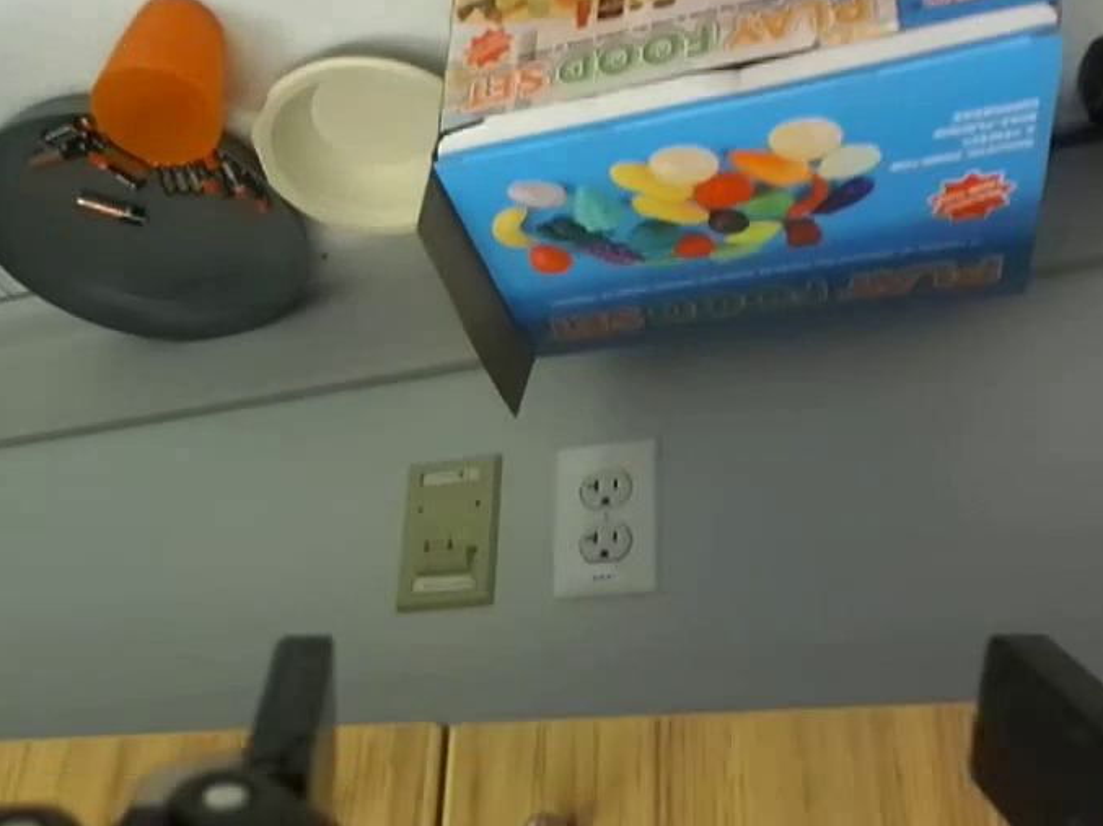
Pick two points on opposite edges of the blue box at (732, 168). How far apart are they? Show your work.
Physical span ≈ 29.5 cm
Edges: (426, 240), (1056, 92)
Span in the image = √((1056 − 426)² + (240 − 92)²) = 647 px
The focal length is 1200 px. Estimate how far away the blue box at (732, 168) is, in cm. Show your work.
Depth = focal length × physical span ÷ span in the image = 1200 × 29.5 ÷ 647 = 54.7 cm
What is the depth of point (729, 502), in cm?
76.2
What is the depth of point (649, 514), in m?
0.778
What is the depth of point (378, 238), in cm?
93.3
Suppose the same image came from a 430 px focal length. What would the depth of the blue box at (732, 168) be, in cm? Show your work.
Depth = focal length × physical span ÷ span in the image = 430 × 29.5 ÷ 647 = 19.6 cm
